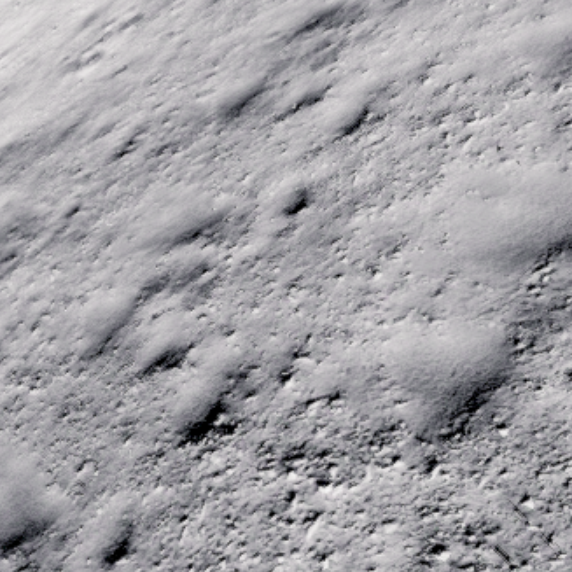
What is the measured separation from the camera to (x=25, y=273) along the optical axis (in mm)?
8272

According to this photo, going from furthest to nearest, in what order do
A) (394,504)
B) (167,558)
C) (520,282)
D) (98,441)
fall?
(98,441) → (520,282) → (167,558) → (394,504)

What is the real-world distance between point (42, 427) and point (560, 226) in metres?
5.51

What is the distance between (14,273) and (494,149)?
6827mm

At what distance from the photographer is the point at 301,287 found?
578 cm

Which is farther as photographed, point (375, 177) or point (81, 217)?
point (81, 217)

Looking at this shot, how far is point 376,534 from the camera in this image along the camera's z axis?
13.1 feet

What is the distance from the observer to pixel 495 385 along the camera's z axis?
4.42 metres

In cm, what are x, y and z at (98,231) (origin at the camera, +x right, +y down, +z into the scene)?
(-282, -81, 808)

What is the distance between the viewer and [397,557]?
12.6ft

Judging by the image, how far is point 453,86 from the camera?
6874mm

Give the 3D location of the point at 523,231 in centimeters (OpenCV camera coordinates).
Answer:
(194, -43, 525)

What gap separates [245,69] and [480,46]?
356 centimetres

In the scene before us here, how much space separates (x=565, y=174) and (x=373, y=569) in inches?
148

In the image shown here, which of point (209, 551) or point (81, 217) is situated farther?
point (81, 217)

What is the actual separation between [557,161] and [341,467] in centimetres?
338

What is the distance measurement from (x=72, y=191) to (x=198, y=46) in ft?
11.7

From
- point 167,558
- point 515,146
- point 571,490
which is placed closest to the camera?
point 571,490

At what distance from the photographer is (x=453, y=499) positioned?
13.1ft

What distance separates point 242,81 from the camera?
9.02 meters

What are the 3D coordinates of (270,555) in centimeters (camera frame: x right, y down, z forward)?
(-13, 202, 410)

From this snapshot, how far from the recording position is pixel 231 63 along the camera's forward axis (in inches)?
373
